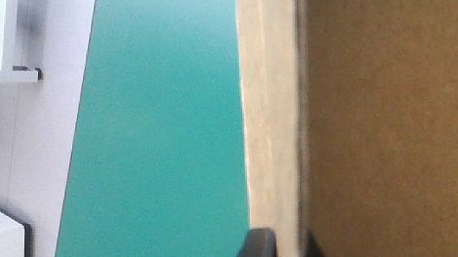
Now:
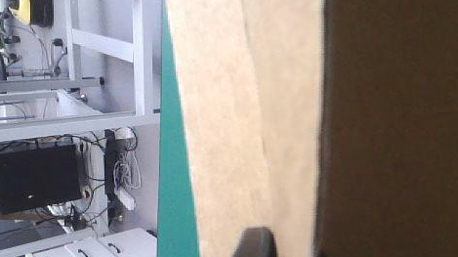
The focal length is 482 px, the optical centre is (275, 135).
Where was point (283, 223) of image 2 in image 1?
moved
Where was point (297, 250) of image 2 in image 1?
moved
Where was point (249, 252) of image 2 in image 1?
on the gripper
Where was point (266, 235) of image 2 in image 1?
on the gripper
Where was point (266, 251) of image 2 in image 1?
on the gripper
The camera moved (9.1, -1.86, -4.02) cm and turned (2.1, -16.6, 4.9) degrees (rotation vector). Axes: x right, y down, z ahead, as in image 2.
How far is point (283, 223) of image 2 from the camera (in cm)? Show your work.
Same point in image 1: it moved, so can't triangulate
Depth by eye: about 10.2 cm
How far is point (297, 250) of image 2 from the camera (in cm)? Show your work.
Same point in image 1: it moved, so can't triangulate
Depth by eye: about 9.9 cm
